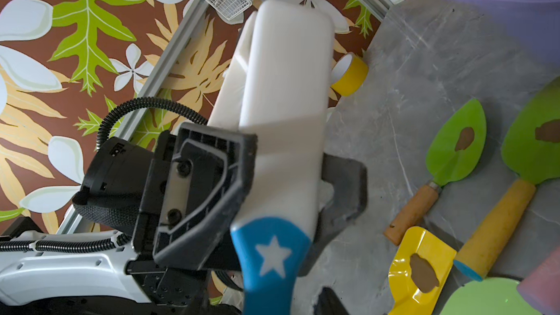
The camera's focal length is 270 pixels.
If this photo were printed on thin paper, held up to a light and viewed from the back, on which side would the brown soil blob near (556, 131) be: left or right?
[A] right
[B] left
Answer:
[B] left
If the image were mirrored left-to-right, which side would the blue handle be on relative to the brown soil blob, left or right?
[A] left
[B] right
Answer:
[B] right
